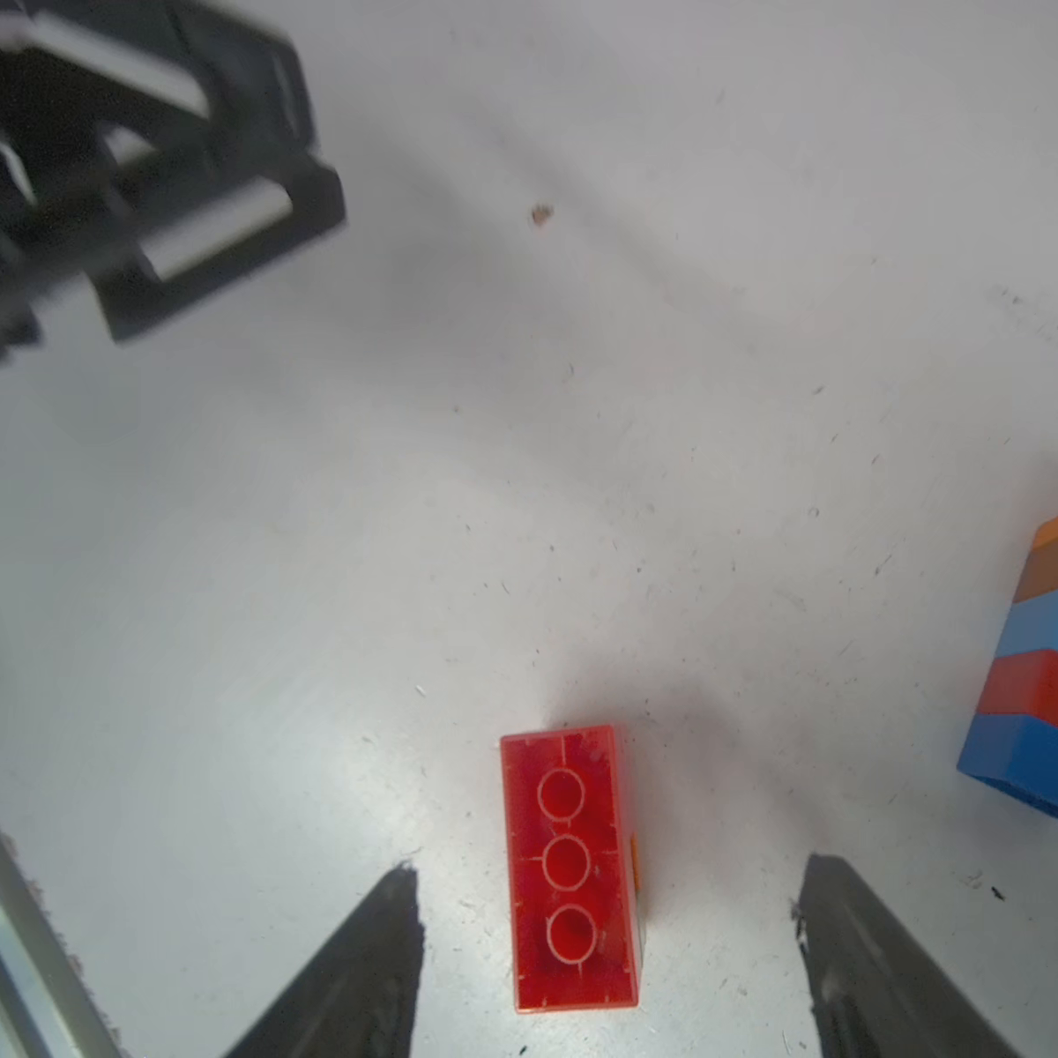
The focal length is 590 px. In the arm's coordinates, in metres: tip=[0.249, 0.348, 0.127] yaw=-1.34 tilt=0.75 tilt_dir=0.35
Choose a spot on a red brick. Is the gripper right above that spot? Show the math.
Red brick: pixel (570, 870)
Spot straight below the gripper: (618, 833)
Offset right in the picture ≈ -0.012 m
Offset up in the picture ≈ -0.008 m
Picture right, in the arm's axes = (cos(yaw), sin(yaw)) = (cos(-1.34), sin(-1.34)) = (0.229, -0.973)
Picture up, in the arm's axes = (-sin(yaw), cos(yaw)) = (0.973, 0.229)
Move = offset right · picture right + offset up · picture up = -0.012 · (0.229, -0.973) + (-0.008) · (0.973, 0.229) = (-0.011, 0.010) m
New position = tip + move = (0.249, 0.348) + (-0.011, 0.010) = (0.238, 0.358) m
Distance to move = √((-0.011)² + 0.010²) = 0.015 m
Lined up (within 0.02 m)? 0.015 < 0.02, so yes
